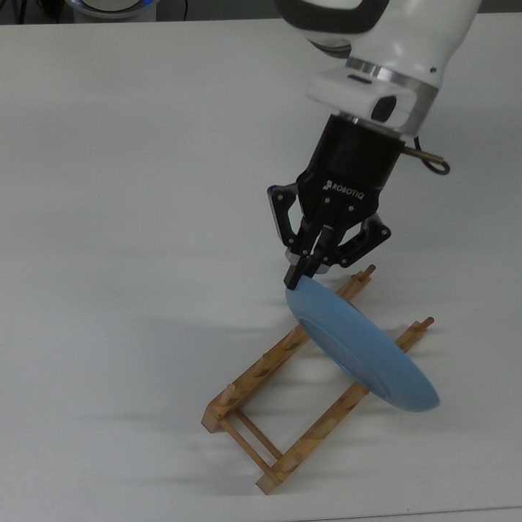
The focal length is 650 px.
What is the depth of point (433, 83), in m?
0.572
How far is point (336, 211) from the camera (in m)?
0.632
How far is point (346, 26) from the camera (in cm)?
57.6
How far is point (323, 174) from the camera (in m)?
0.619
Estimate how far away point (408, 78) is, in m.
0.561
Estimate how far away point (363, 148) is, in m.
0.588
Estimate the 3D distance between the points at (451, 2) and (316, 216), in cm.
21.5
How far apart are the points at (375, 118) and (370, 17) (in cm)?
8.7
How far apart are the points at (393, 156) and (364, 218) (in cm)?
6.9
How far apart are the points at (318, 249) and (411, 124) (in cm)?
15.1
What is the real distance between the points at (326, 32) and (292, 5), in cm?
4.1
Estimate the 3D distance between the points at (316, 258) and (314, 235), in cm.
3.0
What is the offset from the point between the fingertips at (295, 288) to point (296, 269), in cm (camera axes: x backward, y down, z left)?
1.6, -2.0, 0.2
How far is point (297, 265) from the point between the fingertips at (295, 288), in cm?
2.9
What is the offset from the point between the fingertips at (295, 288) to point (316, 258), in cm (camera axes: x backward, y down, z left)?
1.6, -3.1, -1.8
